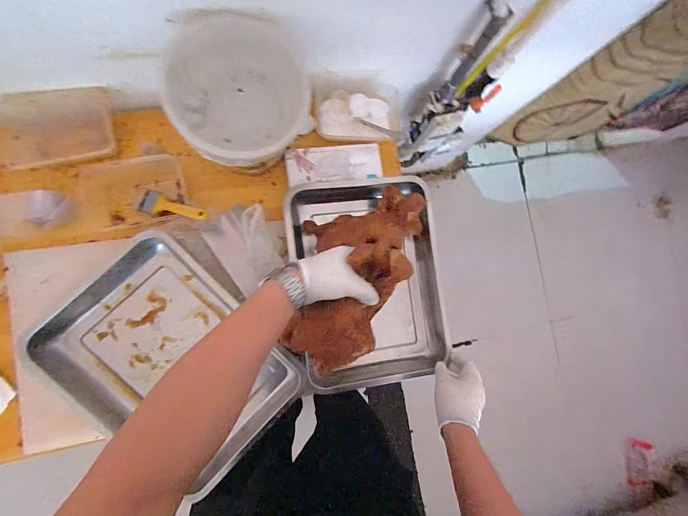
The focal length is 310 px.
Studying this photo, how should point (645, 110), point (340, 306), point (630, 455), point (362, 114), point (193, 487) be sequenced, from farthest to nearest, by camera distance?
point (630, 455) → point (645, 110) → point (362, 114) → point (193, 487) → point (340, 306)

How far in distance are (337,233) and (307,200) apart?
117mm

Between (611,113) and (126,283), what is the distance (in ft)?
5.218

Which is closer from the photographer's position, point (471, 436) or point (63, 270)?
point (471, 436)

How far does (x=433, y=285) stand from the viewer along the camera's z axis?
2.001ft

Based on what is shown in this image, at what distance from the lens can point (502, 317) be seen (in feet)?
5.467

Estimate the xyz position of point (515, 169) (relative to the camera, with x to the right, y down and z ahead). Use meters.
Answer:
(0.884, -0.456, 1.574)

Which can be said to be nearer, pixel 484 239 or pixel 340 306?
pixel 340 306

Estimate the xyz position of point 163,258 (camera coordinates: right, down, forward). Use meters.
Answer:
(-0.330, 0.000, 0.559)

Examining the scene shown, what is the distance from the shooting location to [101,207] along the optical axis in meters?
0.558

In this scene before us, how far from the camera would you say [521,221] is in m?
1.567

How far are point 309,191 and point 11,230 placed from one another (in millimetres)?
507

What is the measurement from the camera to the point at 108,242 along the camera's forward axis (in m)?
0.568

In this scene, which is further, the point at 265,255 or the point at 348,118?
the point at 348,118

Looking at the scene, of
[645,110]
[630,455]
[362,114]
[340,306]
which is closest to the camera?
[340,306]

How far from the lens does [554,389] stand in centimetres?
160.1

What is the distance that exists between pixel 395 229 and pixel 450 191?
108.3 cm

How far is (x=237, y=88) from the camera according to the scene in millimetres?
479

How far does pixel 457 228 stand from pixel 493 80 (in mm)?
974

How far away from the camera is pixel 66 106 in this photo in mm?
532

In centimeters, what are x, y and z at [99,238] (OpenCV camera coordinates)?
(-44.9, -3.6, 56.2)

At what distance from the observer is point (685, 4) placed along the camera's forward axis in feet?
1.972

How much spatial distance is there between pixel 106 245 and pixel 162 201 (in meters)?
0.140
